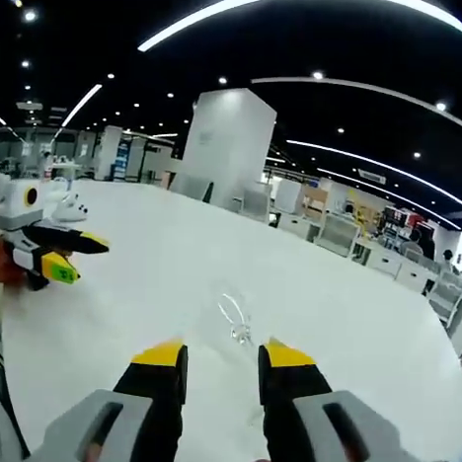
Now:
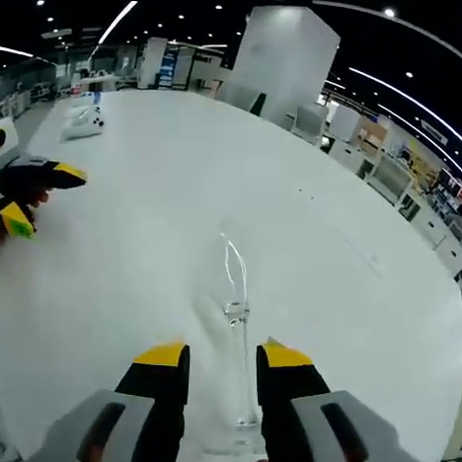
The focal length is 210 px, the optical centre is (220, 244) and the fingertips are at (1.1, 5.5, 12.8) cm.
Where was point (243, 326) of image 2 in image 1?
[249, 342]
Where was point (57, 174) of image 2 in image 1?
[84, 240]
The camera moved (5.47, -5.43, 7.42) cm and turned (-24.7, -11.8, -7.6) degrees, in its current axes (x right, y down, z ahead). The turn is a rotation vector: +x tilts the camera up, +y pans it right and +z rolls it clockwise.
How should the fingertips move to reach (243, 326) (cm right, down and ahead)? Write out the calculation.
In image 1: (249, 342)
Lens distortion: too large to triangulate
Depth ≈ 18.8 cm
Right of the camera ≈ 2.2 cm
Down from the camera ≈ 7.7 cm
Offset = (right, down, depth) - fingertips = (2.2, 7.7, 18.8) - (1.1, 5.5, 12.8) = (1.1, 2.2, 6.0) cm
Between the fingers? no
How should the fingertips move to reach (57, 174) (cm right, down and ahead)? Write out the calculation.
In image 1: (84, 240)
Lens distortion: too large to triangulate
Depth ≈ 17.4 cm
Right of the camera ≈ -18.5 cm
Down from the camera ≈ -8.0 cm
Offset = (right, down, depth) - fingertips = (-18.5, -8.0, 17.4) - (1.1, 5.5, 12.8) = (-19.6, -13.5, 4.6) cm
Between the fingers? no
